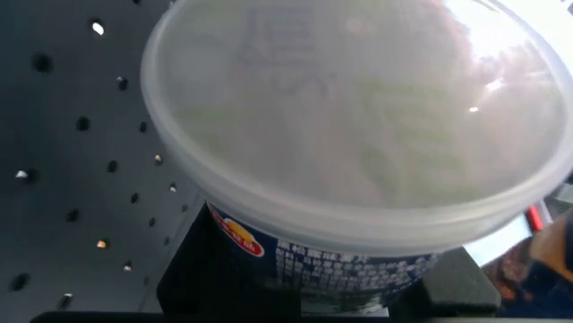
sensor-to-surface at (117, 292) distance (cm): 14
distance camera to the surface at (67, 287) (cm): 11
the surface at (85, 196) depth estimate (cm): 12
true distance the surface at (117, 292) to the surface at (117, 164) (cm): 6
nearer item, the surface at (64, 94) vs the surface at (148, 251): surface at (64, 94)
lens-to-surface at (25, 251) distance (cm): 9
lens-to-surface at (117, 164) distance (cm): 13
